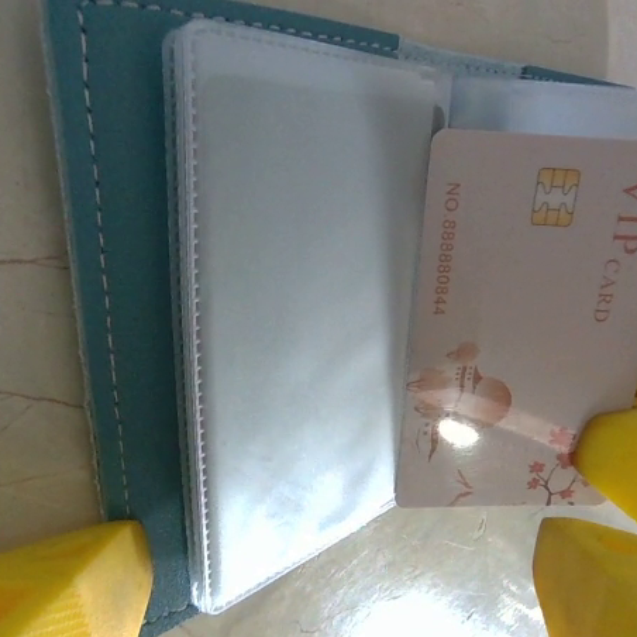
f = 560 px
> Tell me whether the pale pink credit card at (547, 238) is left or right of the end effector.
right
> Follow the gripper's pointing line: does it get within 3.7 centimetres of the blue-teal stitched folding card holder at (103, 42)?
no
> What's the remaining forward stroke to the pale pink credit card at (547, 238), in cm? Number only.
4.1
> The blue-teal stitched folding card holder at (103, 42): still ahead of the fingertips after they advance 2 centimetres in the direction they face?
no
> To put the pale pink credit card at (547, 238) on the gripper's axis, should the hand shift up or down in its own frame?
up
